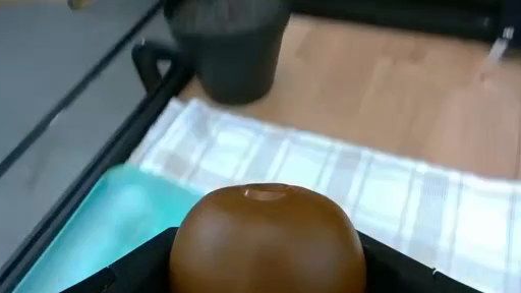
### How far is it from the fingertips to the brown kiwi at 267,274?
4 cm

